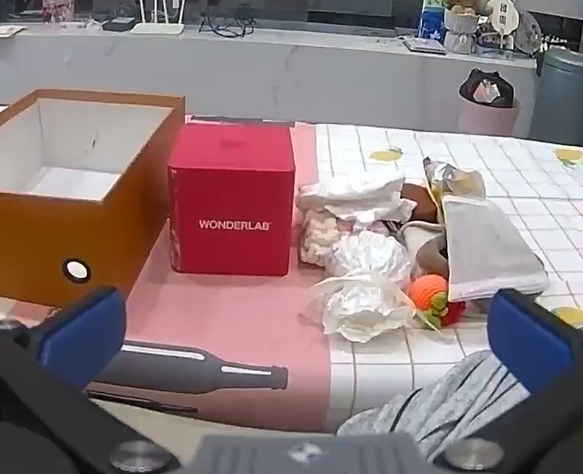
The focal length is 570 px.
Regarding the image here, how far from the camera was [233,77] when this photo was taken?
6.554 ft

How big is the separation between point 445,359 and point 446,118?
1725mm

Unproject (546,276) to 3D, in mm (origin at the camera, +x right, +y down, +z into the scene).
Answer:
(225, 41, 470)

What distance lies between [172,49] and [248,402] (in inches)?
68.93

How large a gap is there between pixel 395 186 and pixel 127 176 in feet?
0.921

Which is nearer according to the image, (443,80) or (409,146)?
(409,146)

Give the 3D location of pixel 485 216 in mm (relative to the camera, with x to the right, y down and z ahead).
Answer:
(195, -18, 551)

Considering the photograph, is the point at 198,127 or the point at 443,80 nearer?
the point at 198,127

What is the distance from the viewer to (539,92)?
6.144 ft

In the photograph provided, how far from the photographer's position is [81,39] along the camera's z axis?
6.347 feet

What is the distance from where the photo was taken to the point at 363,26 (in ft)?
7.021

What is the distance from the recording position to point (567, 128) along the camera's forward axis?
182.7cm

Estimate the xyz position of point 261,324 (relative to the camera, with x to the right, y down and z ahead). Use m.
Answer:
(-0.026, 0.077, 0.496)

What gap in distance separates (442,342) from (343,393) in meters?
0.103

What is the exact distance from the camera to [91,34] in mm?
1940

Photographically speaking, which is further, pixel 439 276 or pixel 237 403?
pixel 439 276

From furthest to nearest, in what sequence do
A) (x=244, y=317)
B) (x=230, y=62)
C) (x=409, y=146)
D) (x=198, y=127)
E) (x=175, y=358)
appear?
1. (x=230, y=62)
2. (x=409, y=146)
3. (x=198, y=127)
4. (x=244, y=317)
5. (x=175, y=358)

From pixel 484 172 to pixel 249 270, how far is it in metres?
0.430

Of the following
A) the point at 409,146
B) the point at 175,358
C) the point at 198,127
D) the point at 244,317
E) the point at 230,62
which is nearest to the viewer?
the point at 175,358

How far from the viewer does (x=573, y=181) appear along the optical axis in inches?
31.44

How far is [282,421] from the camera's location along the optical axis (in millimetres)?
454

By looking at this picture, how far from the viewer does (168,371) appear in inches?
17.53

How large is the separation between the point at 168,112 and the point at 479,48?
5.718 feet
